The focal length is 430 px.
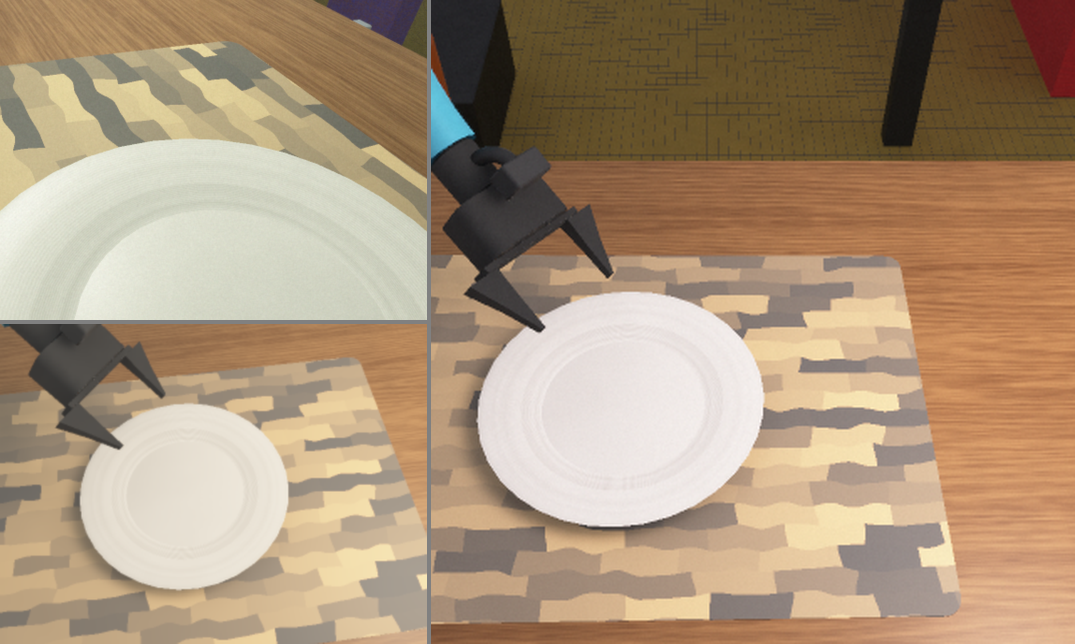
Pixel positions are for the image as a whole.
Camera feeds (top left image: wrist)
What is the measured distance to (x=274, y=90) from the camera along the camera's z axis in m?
0.401

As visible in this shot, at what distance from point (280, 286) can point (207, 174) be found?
83 millimetres

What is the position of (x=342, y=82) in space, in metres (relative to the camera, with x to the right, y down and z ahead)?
(0.131, -0.079, 0.445)

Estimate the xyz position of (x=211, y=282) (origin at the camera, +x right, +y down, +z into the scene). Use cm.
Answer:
(-0.1, 6.1, 21.8)

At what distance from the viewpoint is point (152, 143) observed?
279 millimetres

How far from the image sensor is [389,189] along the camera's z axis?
1.025 feet

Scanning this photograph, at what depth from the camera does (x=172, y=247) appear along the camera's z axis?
0.231 m

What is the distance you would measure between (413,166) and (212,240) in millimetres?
191

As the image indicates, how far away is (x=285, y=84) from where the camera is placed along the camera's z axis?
41.6 cm

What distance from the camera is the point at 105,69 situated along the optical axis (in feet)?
1.243

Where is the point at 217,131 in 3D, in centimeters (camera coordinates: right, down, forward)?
(0.3, -2.2, 33.3)

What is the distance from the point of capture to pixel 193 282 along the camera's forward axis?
0.216 m

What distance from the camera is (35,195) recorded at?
0.227 metres

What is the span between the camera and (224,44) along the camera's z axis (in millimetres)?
467
